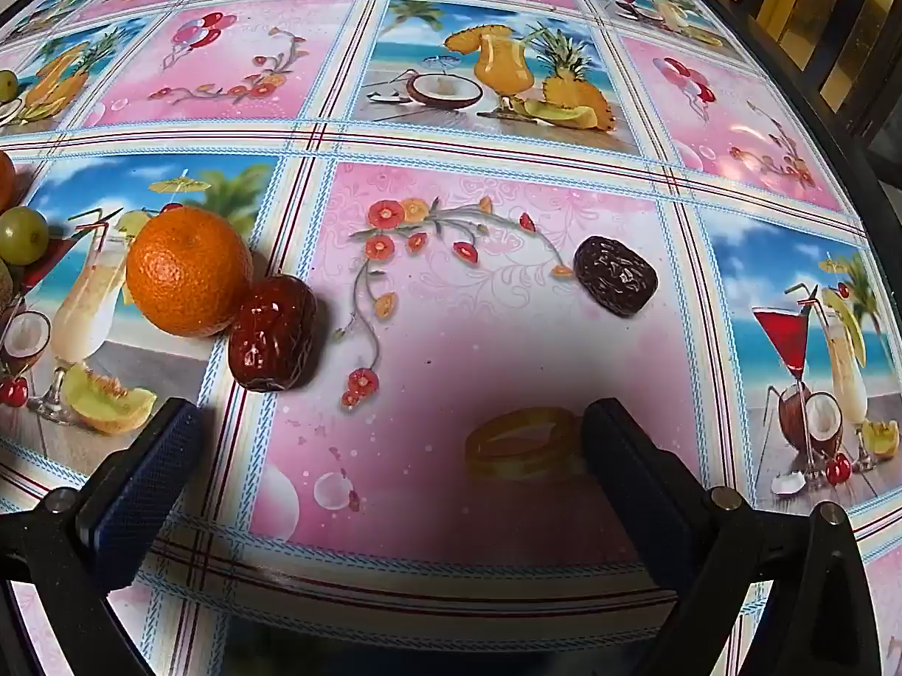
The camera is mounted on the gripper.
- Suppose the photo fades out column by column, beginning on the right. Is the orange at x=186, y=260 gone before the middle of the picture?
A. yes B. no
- B
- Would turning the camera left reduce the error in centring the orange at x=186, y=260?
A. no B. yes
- B
